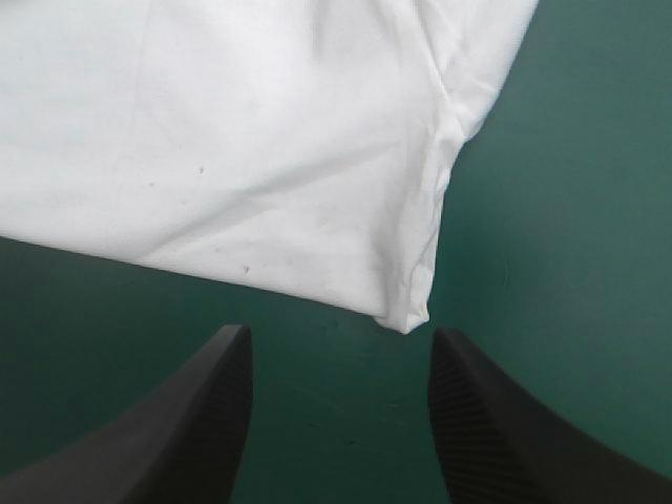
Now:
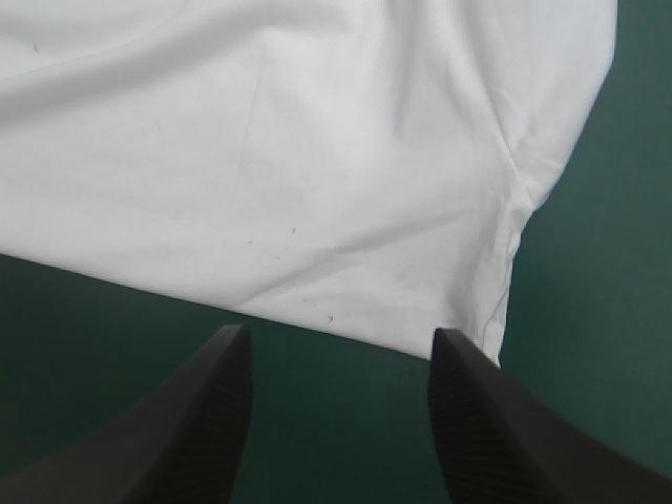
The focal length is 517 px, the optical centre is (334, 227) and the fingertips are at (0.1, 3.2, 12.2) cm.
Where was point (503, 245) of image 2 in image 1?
[431, 181]
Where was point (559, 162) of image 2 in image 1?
[493, 84]
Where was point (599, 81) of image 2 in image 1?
out of view
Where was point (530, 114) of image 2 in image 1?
[463, 29]
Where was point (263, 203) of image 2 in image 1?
[164, 138]
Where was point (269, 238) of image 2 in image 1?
[173, 180]
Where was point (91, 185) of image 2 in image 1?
out of view
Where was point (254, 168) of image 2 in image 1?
[153, 97]
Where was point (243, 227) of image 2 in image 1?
[142, 167]
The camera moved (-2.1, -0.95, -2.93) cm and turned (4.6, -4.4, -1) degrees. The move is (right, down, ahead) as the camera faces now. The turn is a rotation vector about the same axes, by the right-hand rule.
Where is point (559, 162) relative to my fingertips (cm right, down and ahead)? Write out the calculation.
Match in image 1: (493, 84)
Lens distortion: small
Without the rotation = (493, 84) rotated by (-4.6, 4.4, 1) degrees = (536, 128)
Shift in y = 128 − 162 = -34 px
Pixels from centre = 128 − 227 = -99 px
Depth = (focal length × move down − pixels from centre × move ahead) ÷ shift = (517 × (-0.95) − (-99) × (-2.93)) ÷ (-34) = (-491.15 − 290.07) ÷ (-34) = -781.22 ÷ (-34) = 23.0 cm
Right of the camera = (x − centre x) × depth ÷ focal length = (559 − 334) × 23.0 ÷ 517 = 10.0 cm
Down from the camera = (y − centre y) × depth ÷ focal length = (162 − 227) × 23.0 ÷ 517 = -2.9 cm
Offset = (right, down, depth) − fingertips = (10.0, -2.9, 23.0) − (0.1, 3.2, 12.2) = (9.9, -6.1, 10.8) cm
Would the fingertips close on that exact spot? no
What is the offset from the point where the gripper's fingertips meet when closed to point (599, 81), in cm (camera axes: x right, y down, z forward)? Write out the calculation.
Match in image 1: out of view, so can't triangulate
Depth ≈ 23.0 cm
Right of the camera ≈ 11.6 cm
Down from the camera ≈ -6.4 cm
Offset = (right, down, depth) − fingertips = (11.6, -6.4, 23.0) − (0.1, 3.2, 12.2) = (11.5, -9.6, 10.8) cm
Would the fingertips close on that exact spot? no
